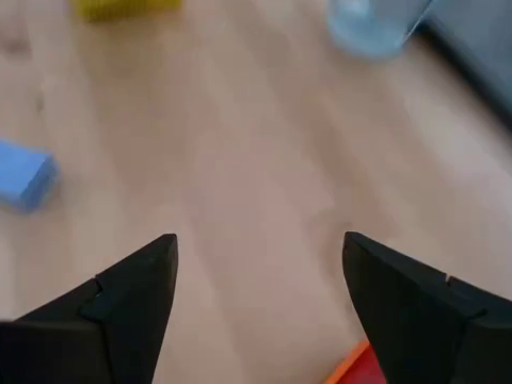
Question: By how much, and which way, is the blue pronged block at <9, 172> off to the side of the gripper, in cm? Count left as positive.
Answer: 18.7

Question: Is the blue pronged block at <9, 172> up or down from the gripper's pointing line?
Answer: down

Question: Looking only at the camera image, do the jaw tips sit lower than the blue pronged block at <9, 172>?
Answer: yes

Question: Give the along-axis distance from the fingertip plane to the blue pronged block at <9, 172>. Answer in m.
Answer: 0.165

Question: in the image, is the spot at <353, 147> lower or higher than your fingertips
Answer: higher

